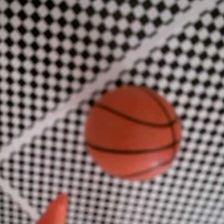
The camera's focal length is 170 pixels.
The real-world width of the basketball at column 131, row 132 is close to 0.05m.
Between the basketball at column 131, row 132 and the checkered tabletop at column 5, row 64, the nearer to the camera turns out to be the basketball.
